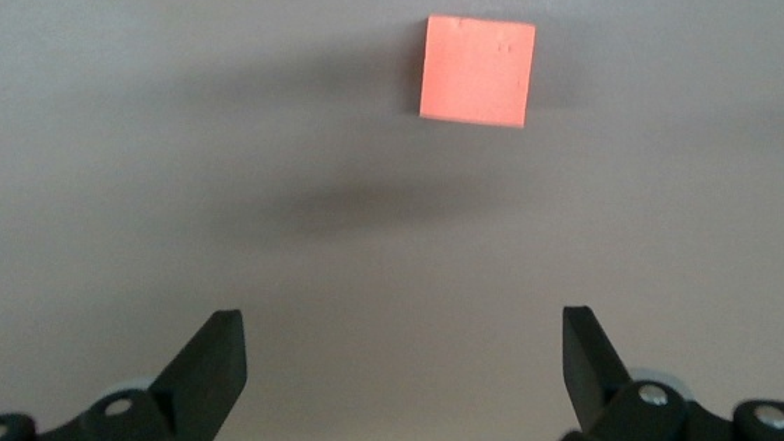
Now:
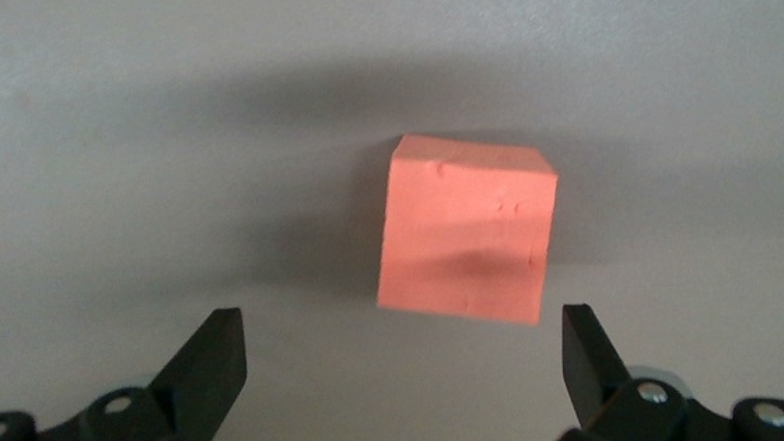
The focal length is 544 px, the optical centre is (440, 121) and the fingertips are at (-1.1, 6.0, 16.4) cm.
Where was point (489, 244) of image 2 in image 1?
[491, 72]
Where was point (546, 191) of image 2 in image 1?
[528, 35]
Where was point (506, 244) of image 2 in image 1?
[502, 72]
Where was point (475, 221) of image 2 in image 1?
[483, 56]
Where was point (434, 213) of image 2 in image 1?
[457, 51]
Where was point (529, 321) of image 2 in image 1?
[518, 124]
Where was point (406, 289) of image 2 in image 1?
[440, 101]
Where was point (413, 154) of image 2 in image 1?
[442, 15]
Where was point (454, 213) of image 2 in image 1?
[469, 51]
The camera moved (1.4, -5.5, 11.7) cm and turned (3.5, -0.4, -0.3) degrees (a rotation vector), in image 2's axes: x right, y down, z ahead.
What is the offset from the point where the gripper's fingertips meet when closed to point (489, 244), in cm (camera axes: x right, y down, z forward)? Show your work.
Match in image 1: (491, 72)
Lens distortion: small
With the camera's turn undone = (491, 72) rotated by (-3.5, 0.4, 0.3) degrees = (495, 106)
Shift in y = 106 - 244 = -138 px
Pixels from centre = 106 - 121 = -15 px
Depth = (focal length × move down - pixels from centre × move ahead) / shift = (544 × (-5.5) - (-15) × 11.7) / (-138) = (-2992 - (-175.5)) / (-138) = -2816.5 / (-138) = 20.4 cm
Right of the camera = (x - centre x) × depth / focal length = (489 - 440) × 20.4 / 544 = 1.8 cm
Down from the camera = (y - centre y) × depth / focal length = (244 - 121) × 20.4 / 544 = 4.6 cm
Offset = (right, down, depth) - fingertips = (1.8, 4.6, 20.4) - (-1.1, 6.0, 16.4) = (2.9, -1.4, 4.0) cm
Would the fingertips close on that exact spot? no
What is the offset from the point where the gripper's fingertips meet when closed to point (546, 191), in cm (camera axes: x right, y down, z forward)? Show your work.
Match in image 1: (528, 35)
Lens distortion: small
With the camera's turn undone = (528, 35) rotated by (-3.5, 0.4, 0.3) degrees = (532, 69)
Shift in y = 69 - 191 = -122 px
Pixels from centre = 69 - 121 = -52 px
Depth = (focal length × move down - pixels from centre × move ahead) / shift = (544 × (-5.5) - (-52) × 11.7) / (-122) = (-2992 - (-608.4)) / (-122) = -2383.6 / (-122) = 19.5 cm
Right of the camera = (x - centre x) × depth / focal length = (546 - 440) × 19.5 / 544 = 3.8 cm
Down from the camera = (y - centre y) × depth / focal length = (191 - 121) × 19.5 / 544 = 2.5 cm
Offset = (right, down, depth) - fingertips = (3.8, 2.5, 19.5) - (-1.1, 6.0, 16.4) = (4.9, -3.5, 3.1) cm
Would the fingertips close on that exact spot? no
